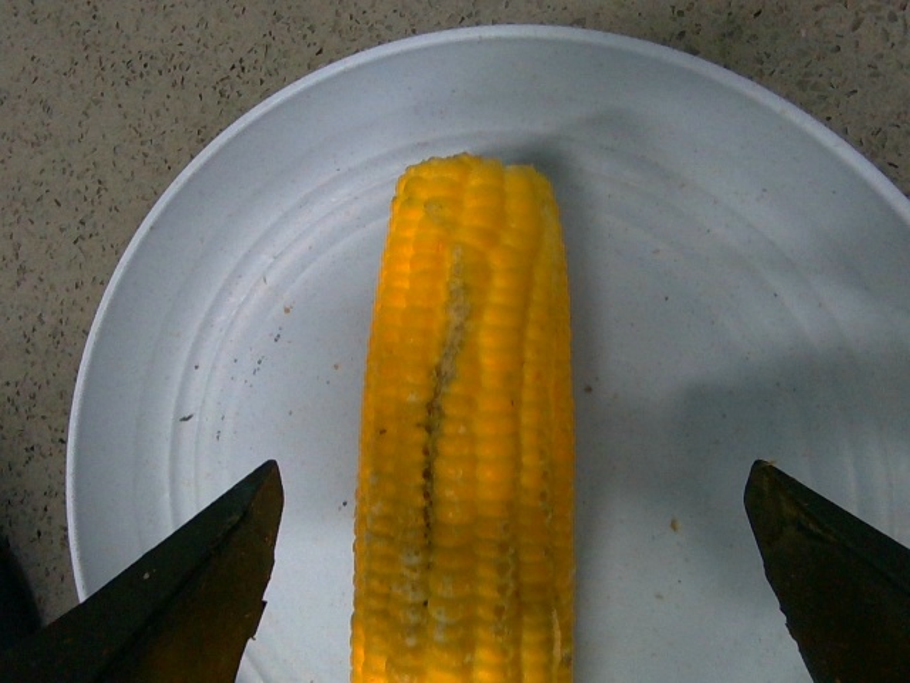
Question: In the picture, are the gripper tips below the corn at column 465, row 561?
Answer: no

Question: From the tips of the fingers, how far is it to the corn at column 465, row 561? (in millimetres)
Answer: 18 millimetres

